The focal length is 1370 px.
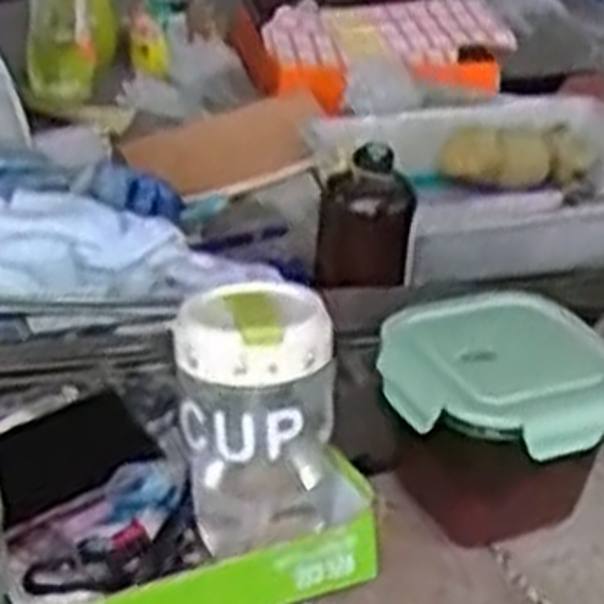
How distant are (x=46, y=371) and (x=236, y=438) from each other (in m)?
0.18

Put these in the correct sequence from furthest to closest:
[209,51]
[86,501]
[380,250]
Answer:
[209,51] > [380,250] > [86,501]

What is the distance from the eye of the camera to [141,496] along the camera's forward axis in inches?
29.88

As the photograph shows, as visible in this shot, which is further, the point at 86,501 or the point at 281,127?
the point at 281,127

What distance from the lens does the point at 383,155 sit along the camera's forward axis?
1004 millimetres

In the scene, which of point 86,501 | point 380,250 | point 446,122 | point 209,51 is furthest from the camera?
point 209,51

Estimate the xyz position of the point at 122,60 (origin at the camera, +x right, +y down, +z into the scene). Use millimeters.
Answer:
(-205, -275, 1588)

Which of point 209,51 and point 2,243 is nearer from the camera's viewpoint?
point 2,243

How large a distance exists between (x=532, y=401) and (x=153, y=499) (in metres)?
0.22

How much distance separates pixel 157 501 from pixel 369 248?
13.00 inches

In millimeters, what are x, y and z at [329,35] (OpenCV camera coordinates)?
(32, -303, 1571)

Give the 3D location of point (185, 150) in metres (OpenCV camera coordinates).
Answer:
(-0.113, -0.147, 1.342)

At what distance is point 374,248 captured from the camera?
1.02 meters

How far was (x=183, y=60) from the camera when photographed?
4.928ft

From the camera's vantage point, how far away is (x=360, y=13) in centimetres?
163.3

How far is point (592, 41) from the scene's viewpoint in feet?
5.85

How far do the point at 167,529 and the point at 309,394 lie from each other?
0.12m

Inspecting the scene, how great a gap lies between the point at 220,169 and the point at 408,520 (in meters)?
0.56

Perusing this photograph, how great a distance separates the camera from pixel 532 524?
0.82 meters

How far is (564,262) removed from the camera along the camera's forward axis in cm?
110.6

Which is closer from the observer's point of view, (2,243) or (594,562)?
(594,562)

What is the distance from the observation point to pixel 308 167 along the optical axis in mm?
1265

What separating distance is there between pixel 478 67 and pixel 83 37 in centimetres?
43.7
